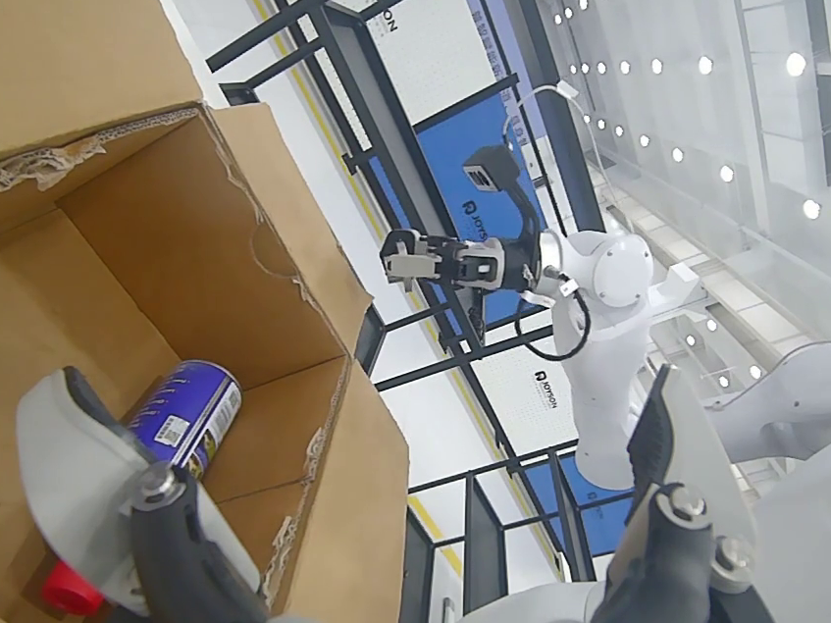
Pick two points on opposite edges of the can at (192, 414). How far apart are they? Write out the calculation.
True size ≈ 6.0 cm
Opposite edges: (152, 393), (225, 432)
Apparent size = sqrt((225 - 152)^2 + (432 - 393)^2) = 83 px
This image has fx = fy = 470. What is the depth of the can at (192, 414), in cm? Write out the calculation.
Depth = focal length * true size / apparent size = 470 * 6.0 / 83 = 34.0 cm
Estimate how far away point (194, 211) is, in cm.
35.7
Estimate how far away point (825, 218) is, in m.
4.349
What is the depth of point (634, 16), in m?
5.154
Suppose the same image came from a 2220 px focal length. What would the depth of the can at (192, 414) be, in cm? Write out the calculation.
Depth = focal length * true size / apparent size = 2220 * 6.0 / 83 = 160.5 cm
